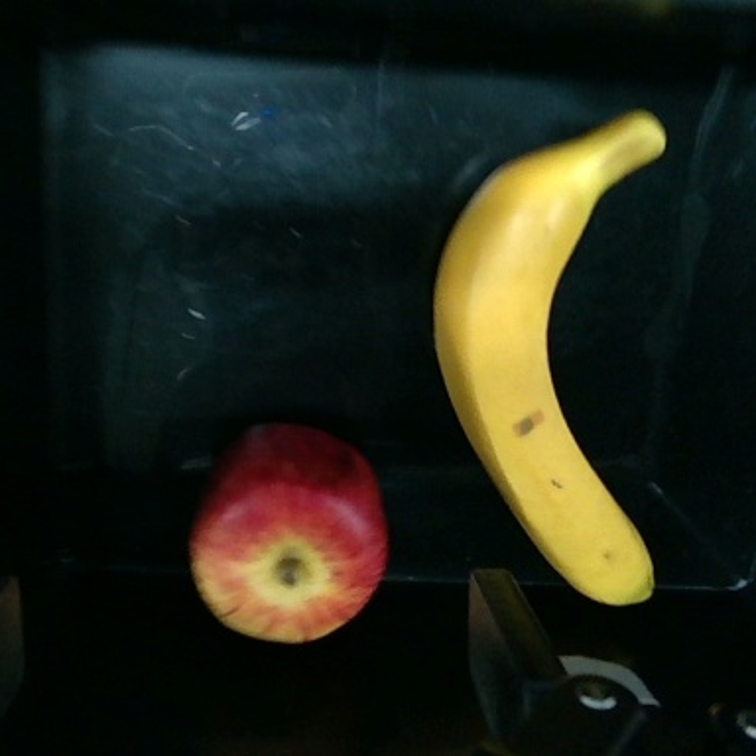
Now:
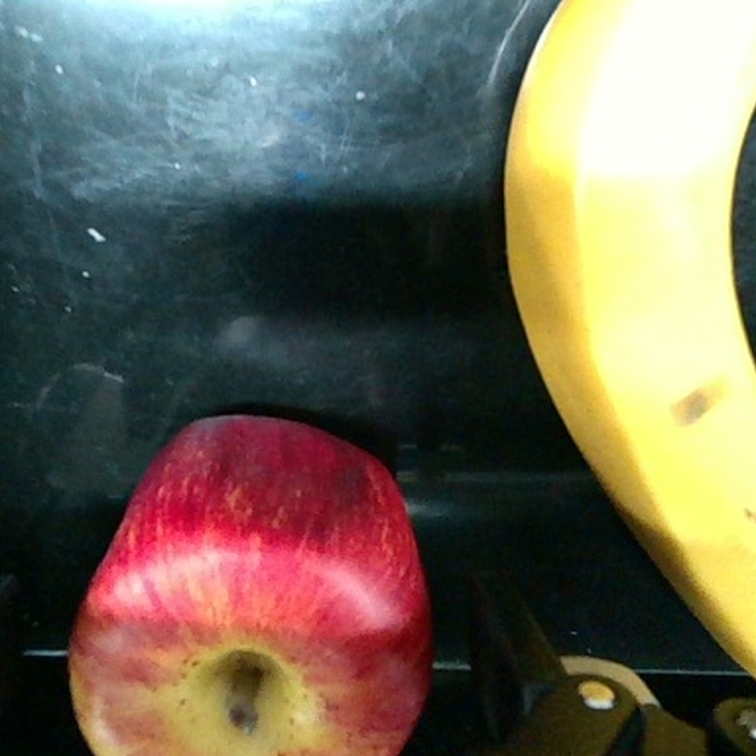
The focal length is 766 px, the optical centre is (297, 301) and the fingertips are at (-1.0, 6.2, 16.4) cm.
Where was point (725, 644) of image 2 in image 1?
[545, 556]
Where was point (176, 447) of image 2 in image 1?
[246, 441]
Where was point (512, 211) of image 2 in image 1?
[436, 315]
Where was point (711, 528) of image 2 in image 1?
[534, 490]
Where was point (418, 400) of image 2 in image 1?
[377, 415]
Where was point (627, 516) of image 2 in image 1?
[493, 484]
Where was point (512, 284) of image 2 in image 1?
[437, 355]
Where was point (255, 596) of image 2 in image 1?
[300, 517]
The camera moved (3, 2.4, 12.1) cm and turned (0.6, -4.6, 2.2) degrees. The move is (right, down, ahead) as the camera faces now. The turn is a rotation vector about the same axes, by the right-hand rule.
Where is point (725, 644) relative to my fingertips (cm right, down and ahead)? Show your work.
Same point in image 1: (545, 556)
Lens distortion: small
Without the rotation = (545, 556) rotated by (-0.6, 4.6, -2.2) degrees = (626, 562)
Shift in x = 626 - 725 = -99 px
Pixels from centre = 626 - 297 = 329 px
Depth = (focal length * move right - pixels from centre * move ahead) / shift = (766 * 3 - 329 * 12.1) / (-99) = (2298 - 3980.9) / (-99) = -1682.9 / (-99) = 17.0 cm
Right of the camera = (x - centre x) * depth / focal length = (725 - 297) * 17.0 / 766 = 9.5 cm
Down from the camera = (y - centre y) * depth / focal length = (644 - 301) * 17.0 / 766 = 7.6 cm
Offset = (right, down, depth) - fingertips = (9.5, 7.6, 17.0) - (-1.0, 6.2, 16.4) = (10.5, 1.4, 0.6) cm
If I closed now, would that point be between the fingertips? no
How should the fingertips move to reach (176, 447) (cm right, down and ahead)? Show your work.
Same point in image 1: (246, 441)
Lens distortion: small
Without the rotation = (246, 441) rotated by (-0.6, 4.6, -2.2) degrees = (313, 450)
Shift in x = 313 - 176 = 137 px
Pixels from centre = 313 - 297 = 16 px
Depth = (focal length * move right - pixels from centre * move ahead) / shift = (766 * 3 - 16 * 12.1) / 137 = (2298 - 193.6) / 137 = 2104.4 / 137 = 15.4 cm
Right of the camera = (x - centre x) * depth / focal length = (176 - 297) * 15.4 / 766 = -2.4 cm
Down from the camera = (y - centre y) * depth / focal length = (447 - 301) * 15.4 / 766 = 2.9 cm
Offset = (right, down, depth) - fingertips = (-2.4, 2.9, 15.4) - (-1.0, 6.2, 16.4) = (-1.4, -3.3, -1.0) cm
If I closed now, would that point be between the fingertips? no
